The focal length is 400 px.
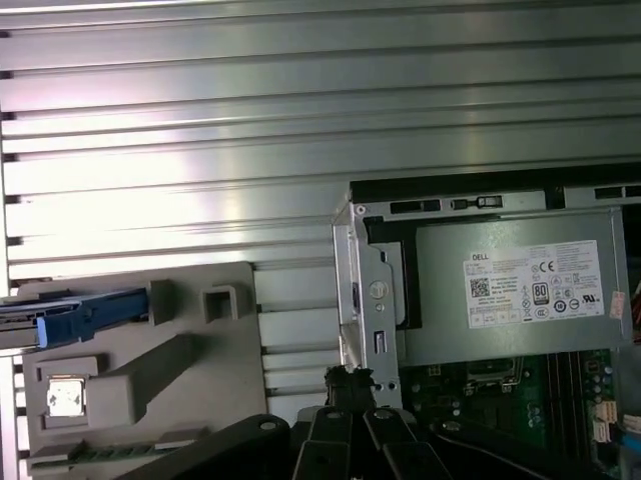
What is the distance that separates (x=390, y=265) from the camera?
0.20 m

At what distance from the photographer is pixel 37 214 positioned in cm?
36.7

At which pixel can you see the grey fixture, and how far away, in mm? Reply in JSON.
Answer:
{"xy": [140, 391], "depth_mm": 236}

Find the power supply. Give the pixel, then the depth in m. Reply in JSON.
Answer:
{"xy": [512, 290], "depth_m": 0.217}

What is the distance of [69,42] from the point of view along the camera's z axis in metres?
0.37

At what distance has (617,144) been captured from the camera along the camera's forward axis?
0.38 m

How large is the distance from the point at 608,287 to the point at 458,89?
23.6 cm

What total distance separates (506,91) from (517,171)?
214mm

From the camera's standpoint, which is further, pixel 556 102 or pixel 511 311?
pixel 556 102

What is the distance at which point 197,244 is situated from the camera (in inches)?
14.54

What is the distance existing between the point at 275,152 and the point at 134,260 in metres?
0.17

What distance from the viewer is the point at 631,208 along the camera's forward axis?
222 millimetres

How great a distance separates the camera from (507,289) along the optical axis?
21.6 cm

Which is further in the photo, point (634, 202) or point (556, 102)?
point (556, 102)

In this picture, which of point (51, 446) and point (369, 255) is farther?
point (51, 446)

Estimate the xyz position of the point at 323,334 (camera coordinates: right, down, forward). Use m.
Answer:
(0.002, 0.084, 0.368)

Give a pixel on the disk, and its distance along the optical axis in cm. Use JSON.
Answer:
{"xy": [80, 318], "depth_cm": 23.0}

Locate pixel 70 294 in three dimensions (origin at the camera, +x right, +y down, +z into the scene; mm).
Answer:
(-227, 45, 356)

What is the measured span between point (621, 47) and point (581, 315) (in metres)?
0.32

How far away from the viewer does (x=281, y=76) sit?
0.38m

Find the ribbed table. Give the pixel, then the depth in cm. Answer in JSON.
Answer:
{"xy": [300, 120], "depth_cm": 37.4}
